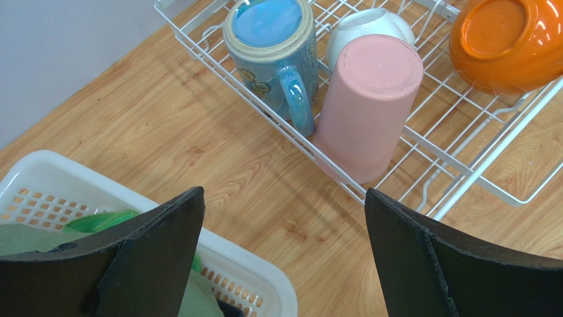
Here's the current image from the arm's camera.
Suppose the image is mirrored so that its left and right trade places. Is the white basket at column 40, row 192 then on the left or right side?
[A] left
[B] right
[B] right
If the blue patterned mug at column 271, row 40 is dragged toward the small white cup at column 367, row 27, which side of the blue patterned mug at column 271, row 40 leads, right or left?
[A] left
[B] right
[B] right
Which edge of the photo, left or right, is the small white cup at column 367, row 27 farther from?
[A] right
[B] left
[B] left
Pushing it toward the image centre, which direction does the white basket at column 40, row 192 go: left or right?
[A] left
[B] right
[B] right
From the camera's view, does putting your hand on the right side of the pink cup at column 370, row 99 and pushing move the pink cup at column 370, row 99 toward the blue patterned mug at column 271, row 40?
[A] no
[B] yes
[B] yes
